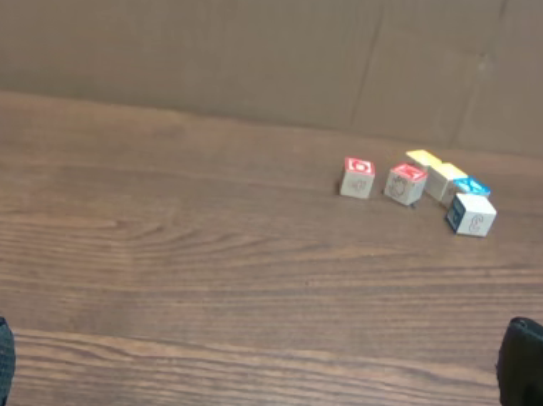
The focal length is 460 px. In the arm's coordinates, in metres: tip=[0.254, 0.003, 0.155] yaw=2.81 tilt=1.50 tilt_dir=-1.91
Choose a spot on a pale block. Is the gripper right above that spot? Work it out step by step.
Pale block: at (471, 212)
Where the gripper would land: below the picture
Gap right in the picture ~ 0.233 m
Gap up in the picture ~ 0.297 m
Picture right, in the arm's axes = (cos(yaw), sin(yaw)) = (cos(2.81), sin(2.81)) = (-0.946, 0.326)
Picture up, in the arm's axes = (-sin(yaw), cos(yaw)) = (-0.326, -0.946)
Move = gap right * picture right + gap up * picture up = 0.233 * (-0.946, 0.326) + 0.297 * (-0.326, -0.946) = (-0.317, -0.205) m
Goal = tip + move = (0.254, 0.003) + (-0.317, -0.205) = (-0.063, -0.202) m
Distance to move = sqrt((-0.317)**2 + (-0.205)**2) = 0.378 m
Lined up (within 0.02 m)? 0.378 >= 0.02, so no
